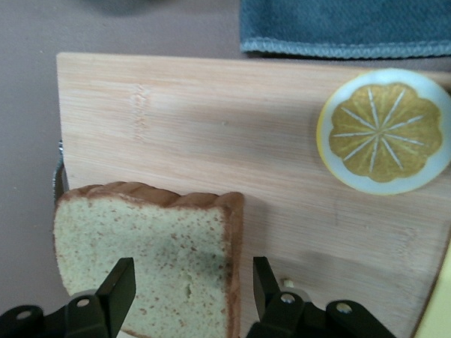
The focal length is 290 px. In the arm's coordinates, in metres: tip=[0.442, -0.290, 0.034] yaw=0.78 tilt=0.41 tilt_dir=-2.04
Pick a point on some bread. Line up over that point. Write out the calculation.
Bread: at (182, 240)
Going straight down, the gripper lands at: (201, 258)
Offset right in the image ≈ -0.013 m
Offset up in the image ≈ 0.010 m
Image right, in the arm's axes = (cos(yaw), sin(yaw)) = (cos(0.78), sin(0.78)) = (0.711, 0.703)
Image up, in the arm's axes = (-sin(yaw), cos(yaw)) = (-0.703, 0.711)
Move = offset right × image right + offset up × image up = -0.013 × (0.711, 0.703) + 0.010 × (-0.703, 0.711) = (-0.016, -0.002) m
Goal = tip + move = (0.442, -0.290) + (-0.016, -0.002) = (0.426, -0.292) m
Distance to move = √((-0.016)² + (-0.002)²) = 0.016 m
Already lined up (within 0.02 m)? 0.016 < 0.02, so yes
